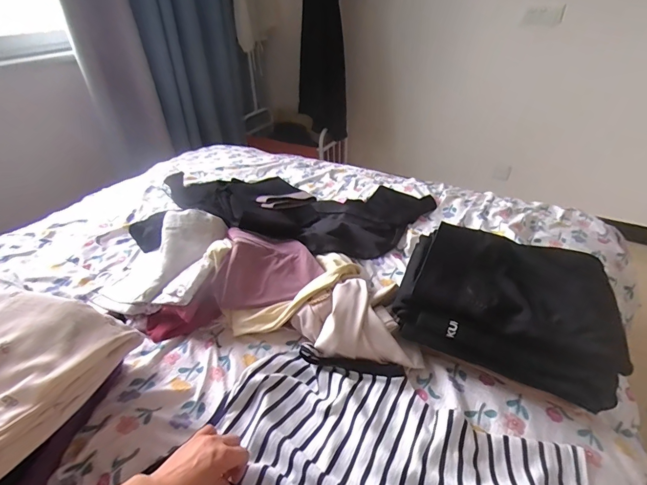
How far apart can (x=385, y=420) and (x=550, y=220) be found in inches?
29.71

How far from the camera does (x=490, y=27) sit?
186.2 cm

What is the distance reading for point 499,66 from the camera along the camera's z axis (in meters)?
1.88

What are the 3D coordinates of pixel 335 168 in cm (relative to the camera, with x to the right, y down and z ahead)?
(4.5, -26.5, 135.7)

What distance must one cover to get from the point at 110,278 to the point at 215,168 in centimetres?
60.7

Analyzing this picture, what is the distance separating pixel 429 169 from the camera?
7.422 ft

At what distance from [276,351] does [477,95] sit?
72.47 inches

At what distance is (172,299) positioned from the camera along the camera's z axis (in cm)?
71.4

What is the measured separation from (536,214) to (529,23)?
1221 mm

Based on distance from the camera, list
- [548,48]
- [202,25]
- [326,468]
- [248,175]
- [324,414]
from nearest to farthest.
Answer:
1. [326,468]
2. [324,414]
3. [248,175]
4. [548,48]
5. [202,25]

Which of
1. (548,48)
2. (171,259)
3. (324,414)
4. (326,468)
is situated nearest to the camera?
(326,468)

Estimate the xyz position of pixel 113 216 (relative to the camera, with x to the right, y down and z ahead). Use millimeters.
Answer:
(-607, -74, 1098)

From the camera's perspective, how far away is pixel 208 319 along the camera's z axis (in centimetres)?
75.7

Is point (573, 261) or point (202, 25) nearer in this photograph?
point (573, 261)

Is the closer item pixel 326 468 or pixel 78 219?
pixel 326 468

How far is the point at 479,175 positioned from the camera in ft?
7.02

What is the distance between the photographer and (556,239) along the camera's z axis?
95.7cm

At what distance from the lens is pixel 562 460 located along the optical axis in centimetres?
53.0

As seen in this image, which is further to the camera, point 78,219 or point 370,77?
point 370,77

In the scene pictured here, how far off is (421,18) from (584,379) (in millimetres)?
1955

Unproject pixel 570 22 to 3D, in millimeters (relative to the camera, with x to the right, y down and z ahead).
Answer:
(1067, -949, 1641)

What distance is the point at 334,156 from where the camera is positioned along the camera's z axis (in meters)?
2.31

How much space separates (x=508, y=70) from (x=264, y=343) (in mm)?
1860
